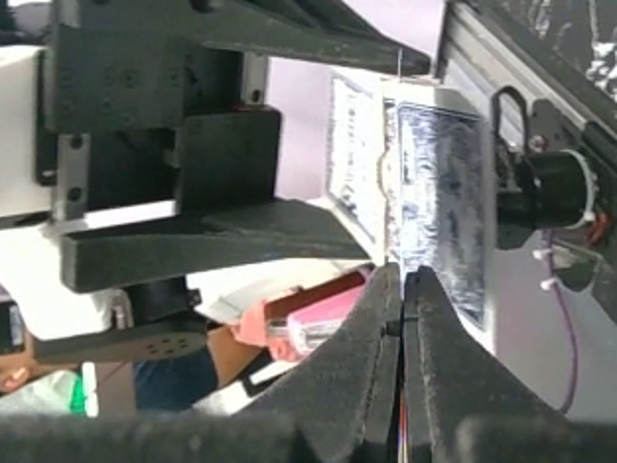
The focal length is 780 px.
Taking depth into account, pixel (432, 414) and pixel (150, 67) are 9.0 inches apart.
Taking depth into account, pixel (466, 154) and pixel (379, 391) are 4.4 inches apart.
Taking depth into account, pixel (111, 95) and pixel (164, 32) are 1.3 inches apart.
The range from the camera to pixel (379, 391) is 3.4 inches.
In this photo, of pixel (2, 105) and pixel (432, 414), the one closer to the camera is pixel (432, 414).
The range from the camera to pixel (164, 32) is 10.4 inches.
Judging by eye, pixel (150, 67) is 11.2 inches from the camera.
The z-distance from the camera to pixel (466, 154) is 7.4 inches.
